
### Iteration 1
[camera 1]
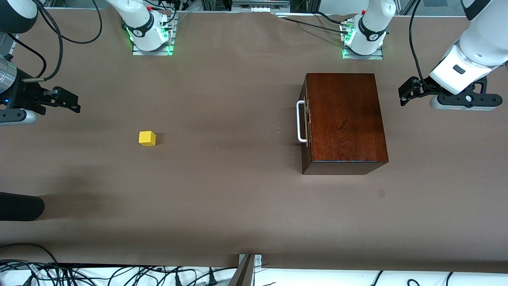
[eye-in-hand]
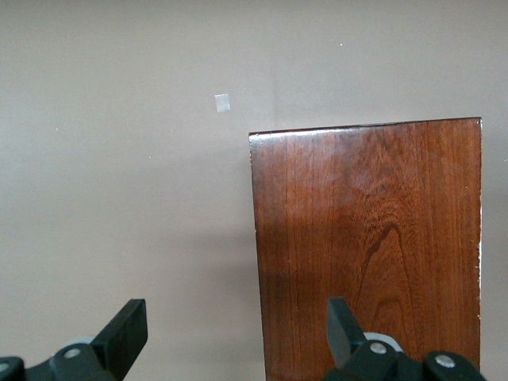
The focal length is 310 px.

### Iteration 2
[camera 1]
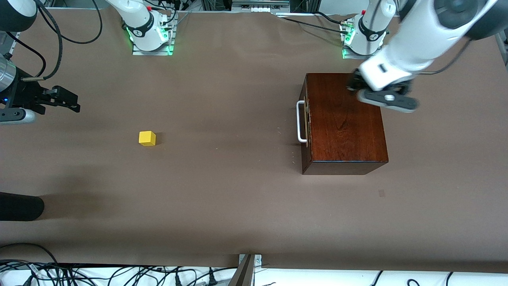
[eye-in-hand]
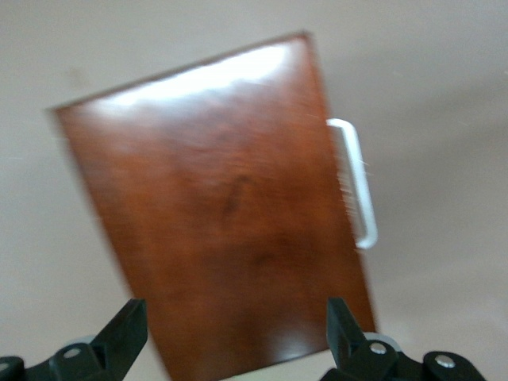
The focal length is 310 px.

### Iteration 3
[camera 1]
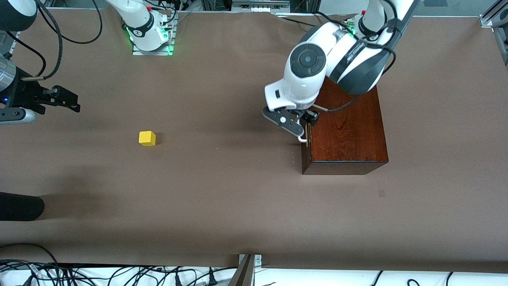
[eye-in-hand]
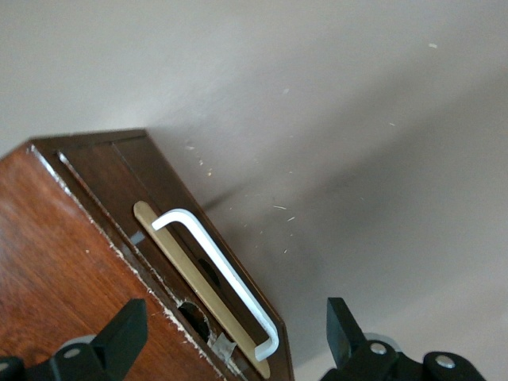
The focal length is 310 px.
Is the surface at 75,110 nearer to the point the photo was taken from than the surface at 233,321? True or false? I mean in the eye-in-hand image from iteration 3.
false

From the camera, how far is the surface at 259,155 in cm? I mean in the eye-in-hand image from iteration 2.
The picture puts the surface at 259,155 at a depth of 30.5 cm.

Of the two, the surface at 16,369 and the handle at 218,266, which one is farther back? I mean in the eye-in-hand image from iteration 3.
Between the surface at 16,369 and the handle at 218,266, the one lying at greater depth is the handle at 218,266.

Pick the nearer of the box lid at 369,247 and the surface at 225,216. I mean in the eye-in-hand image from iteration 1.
Out of the box lid at 369,247 and the surface at 225,216, closest to the camera is the box lid at 369,247.

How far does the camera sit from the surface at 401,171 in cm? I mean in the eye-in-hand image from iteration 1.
The camera's distance to the surface at 401,171 comes out to 34.1 cm.

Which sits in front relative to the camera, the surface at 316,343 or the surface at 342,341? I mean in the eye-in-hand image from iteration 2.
Of the surface at 316,343 and the surface at 342,341, the lower depth value goes to the surface at 342,341.

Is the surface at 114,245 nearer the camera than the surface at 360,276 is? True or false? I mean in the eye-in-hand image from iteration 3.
true

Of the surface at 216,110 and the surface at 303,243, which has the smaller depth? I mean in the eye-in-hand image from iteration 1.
Out of the surface at 216,110 and the surface at 303,243, closest to the camera is the surface at 303,243.

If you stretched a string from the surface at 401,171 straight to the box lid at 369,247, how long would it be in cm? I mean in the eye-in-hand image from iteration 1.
As the crow flies, the surface at 401,171 to the box lid at 369,247 is 9.2 cm.

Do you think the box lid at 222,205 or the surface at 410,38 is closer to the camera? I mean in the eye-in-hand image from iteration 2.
From the camera's viewpoint, the closer of the box lid at 222,205 and the surface at 410,38 is the box lid at 222,205.

